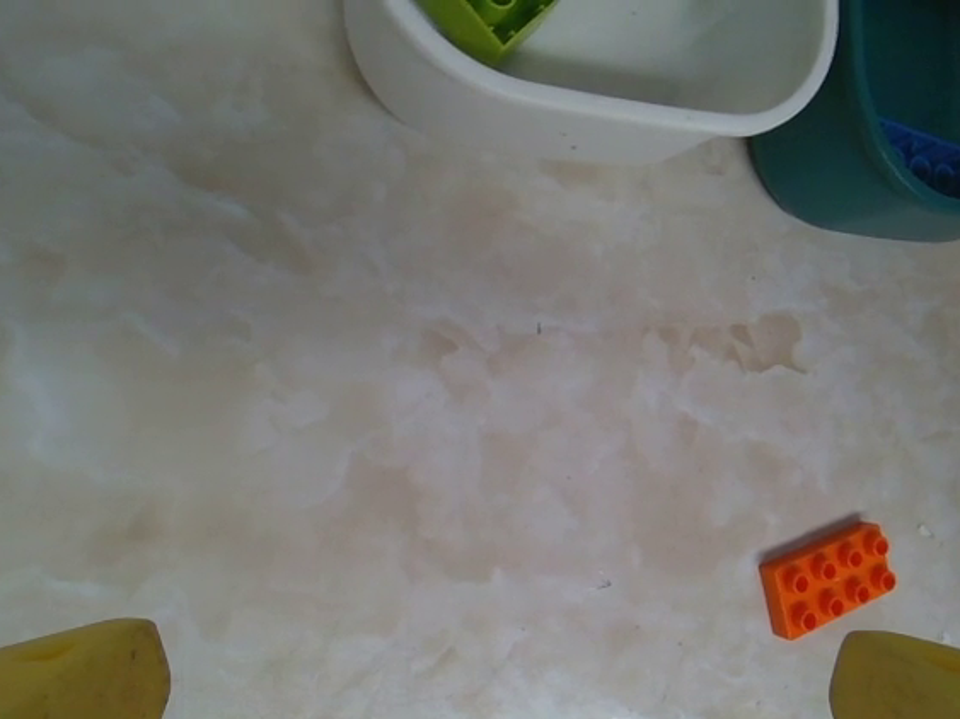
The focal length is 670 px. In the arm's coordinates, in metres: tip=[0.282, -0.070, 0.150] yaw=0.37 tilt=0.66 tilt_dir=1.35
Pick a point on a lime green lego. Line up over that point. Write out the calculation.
Lime green lego: pixel (485, 29)
Where the gripper would land: (333, 549)
Error right in the picture ≈ 0.039 m
Error up in the picture ≈ 0.170 m
Picture right, in the arm's axes = (cos(yaw), sin(yaw)) = (cos(0.37), sin(0.37)) = (0.932, 0.362)
Picture up, in the arm's axes = (-sin(yaw), cos(yaw)) = (-0.362, 0.932)
Move = error right × picture right + error up × picture up = 0.039 × (0.932, 0.362) + 0.170 × (-0.362, 0.932) = (-0.025, 0.173) m
New position = tip + move = (0.282, -0.070) + (-0.025, 0.173) = (0.257, 0.103) m
Distance to move = √((-0.025)² + 0.173²) = 0.175 m
Lined up before moving (within 0.02 m)? 0.175 ≥ 0.02, so no
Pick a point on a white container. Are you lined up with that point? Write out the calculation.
White container: pixel (621, 80)
Where the gripper would land: (333, 549)
Error right in the picture ≈ 0.105 m
Error up in the picture ≈ 0.180 m
Picture right, in the arm's axes = (cos(yaw), sin(yaw)) = (cos(0.37), sin(0.37)) = (0.932, 0.362)
Picture up, in the arm's axes = (-sin(yaw), cos(yaw)) = (-0.362, 0.932)
Move = error right × picture right + error up × picture up = 0.105 × (0.932, 0.362) + 0.180 × (-0.362, 0.932) = (0.033, 0.206) m
New position = tip + move = (0.282, -0.070) + (0.033, 0.206) = (0.315, 0.136) m
Distance to move = √(0.033² + 0.206²) = 0.209 m
Lined up (within 0.02 m)? 0.209 ≥ 0.02, so no
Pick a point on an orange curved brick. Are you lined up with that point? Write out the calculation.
Orange curved brick: pixel (834, 575)
Where the gripper would land: (333, 549)
Error right in the picture ≈ 0.206 m
Error up in the picture ≈ -0.018 m
Picture right, in the arm's axes = (cos(yaw), sin(yaw)) = (cos(0.37), sin(0.37)) = (0.932, 0.362)
Picture up, in the arm's axes = (-sin(yaw), cos(yaw)) = (-0.362, 0.932)
Move = error right × picture right + error up × picture up = 0.206 × (0.932, 0.362) + (-0.018) × (-0.362, 0.932) = (0.199, 0.058) m
New position = tip + move = (0.282, -0.070) + (0.199, 0.058) = (0.481, -0.012) m
Distance to move = √(0.199² + 0.058²) = 0.207 m
Lined up (within 0.02 m)? 0.207 ≥ 0.02, so no
